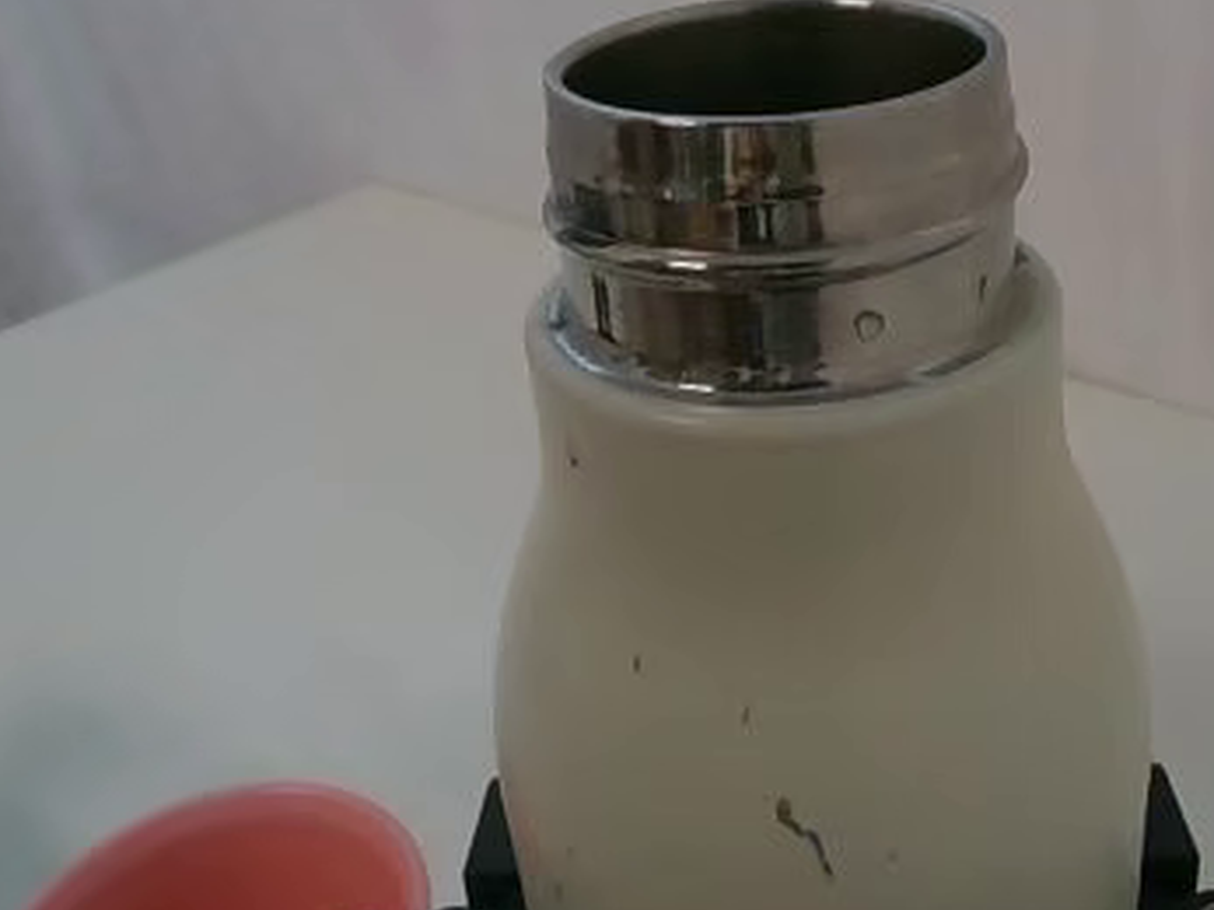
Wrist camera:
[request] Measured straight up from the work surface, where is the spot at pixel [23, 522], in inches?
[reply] 0.0
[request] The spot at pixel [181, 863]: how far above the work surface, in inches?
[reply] 3.0
